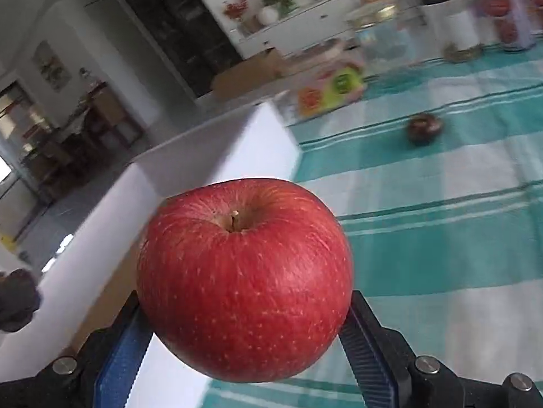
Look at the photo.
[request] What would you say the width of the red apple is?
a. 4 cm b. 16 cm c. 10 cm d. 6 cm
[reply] d
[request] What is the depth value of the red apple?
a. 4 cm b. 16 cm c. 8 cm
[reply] c
